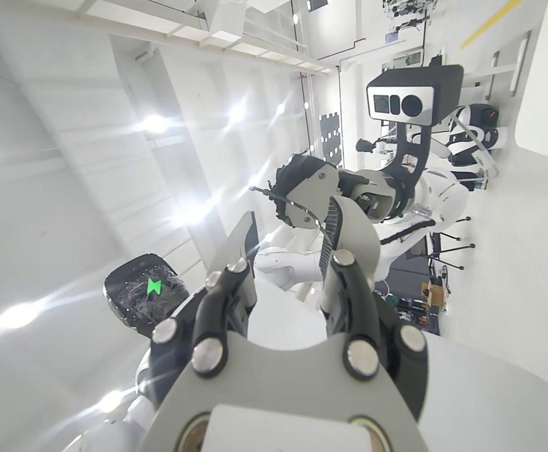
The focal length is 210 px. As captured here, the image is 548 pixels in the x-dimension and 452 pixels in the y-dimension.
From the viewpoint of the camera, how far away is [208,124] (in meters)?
3.65

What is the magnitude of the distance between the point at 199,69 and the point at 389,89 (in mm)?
4470

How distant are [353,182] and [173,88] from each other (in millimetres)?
3877

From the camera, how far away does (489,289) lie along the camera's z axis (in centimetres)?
199.6

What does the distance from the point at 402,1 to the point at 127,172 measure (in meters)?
6.62

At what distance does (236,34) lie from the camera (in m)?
2.77

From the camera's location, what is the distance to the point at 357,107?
18.635 feet

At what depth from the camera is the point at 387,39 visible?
4769 mm

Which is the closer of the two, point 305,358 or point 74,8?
point 305,358

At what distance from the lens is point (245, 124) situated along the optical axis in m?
4.46

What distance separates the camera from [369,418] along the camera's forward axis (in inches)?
2.12

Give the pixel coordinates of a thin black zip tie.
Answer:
(312,218)

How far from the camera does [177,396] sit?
2.37 inches

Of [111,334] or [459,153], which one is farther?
[111,334]

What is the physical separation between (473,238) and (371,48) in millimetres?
5636

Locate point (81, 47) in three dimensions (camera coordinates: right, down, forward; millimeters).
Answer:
(-2022, -1897, 2146)

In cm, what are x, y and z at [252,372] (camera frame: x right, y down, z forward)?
(-0.6, 4.3, 6.4)

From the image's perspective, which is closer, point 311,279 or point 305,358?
point 305,358
